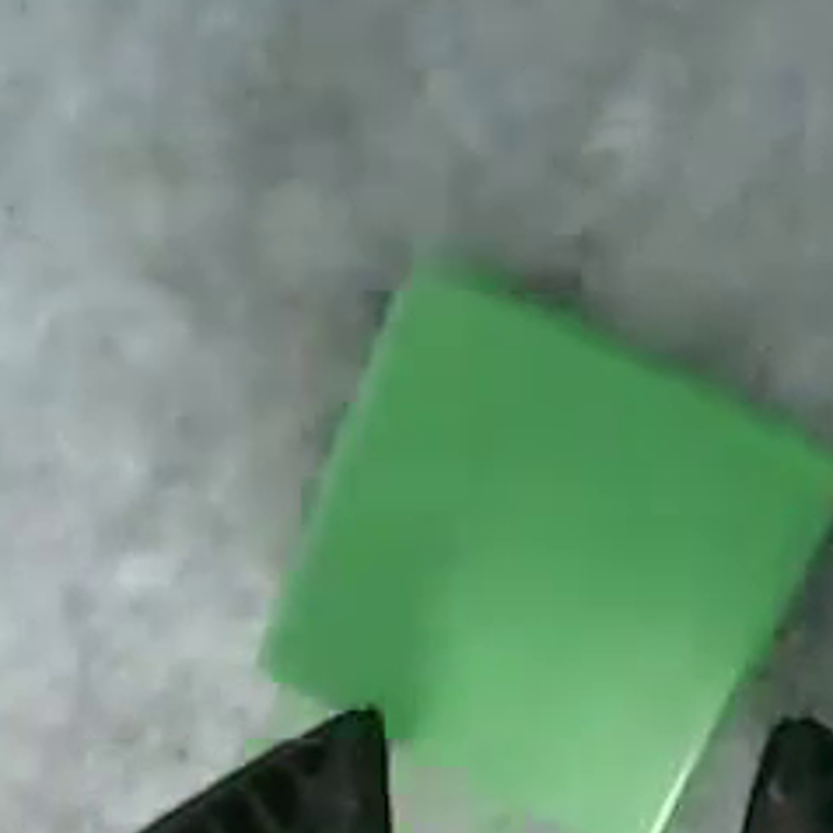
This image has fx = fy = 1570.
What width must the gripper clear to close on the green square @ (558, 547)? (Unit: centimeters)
Approx. 3.7cm.
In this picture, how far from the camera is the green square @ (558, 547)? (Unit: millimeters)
Approx. 122mm.
